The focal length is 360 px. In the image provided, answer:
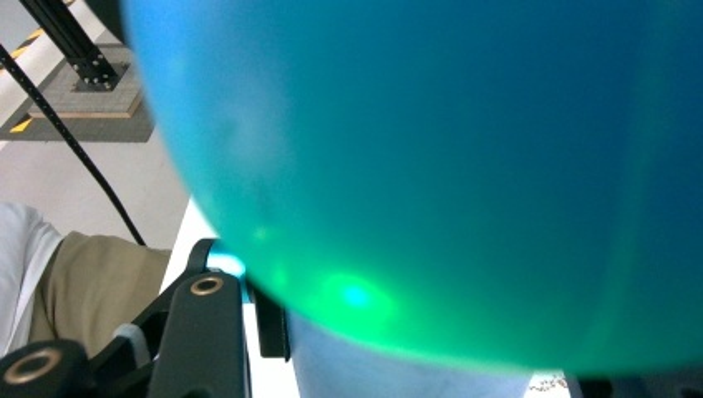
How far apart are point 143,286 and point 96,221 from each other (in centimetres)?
92.0

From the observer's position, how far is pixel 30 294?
344 mm

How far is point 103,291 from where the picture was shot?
369mm

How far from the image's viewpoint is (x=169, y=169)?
123.4 centimetres

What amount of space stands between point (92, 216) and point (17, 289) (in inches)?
36.56

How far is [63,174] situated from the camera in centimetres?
123.6

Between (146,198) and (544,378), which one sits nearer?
(544,378)

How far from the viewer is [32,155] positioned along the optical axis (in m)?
1.308

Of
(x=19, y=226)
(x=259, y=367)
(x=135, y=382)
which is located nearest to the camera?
(x=135, y=382)

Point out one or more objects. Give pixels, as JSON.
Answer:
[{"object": "blue bottle", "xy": [431, 166]}]

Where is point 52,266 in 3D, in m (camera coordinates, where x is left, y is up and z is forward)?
(0.315, -0.071, 0.376)

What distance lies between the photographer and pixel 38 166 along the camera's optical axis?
1271 mm

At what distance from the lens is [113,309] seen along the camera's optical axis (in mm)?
361

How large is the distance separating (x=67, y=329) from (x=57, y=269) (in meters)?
0.070

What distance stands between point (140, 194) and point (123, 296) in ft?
3.059

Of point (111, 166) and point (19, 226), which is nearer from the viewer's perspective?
point (19, 226)

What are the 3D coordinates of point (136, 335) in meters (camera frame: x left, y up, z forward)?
(0.041, -0.026, 0.069)

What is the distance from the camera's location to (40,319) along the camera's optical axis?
0.346 metres
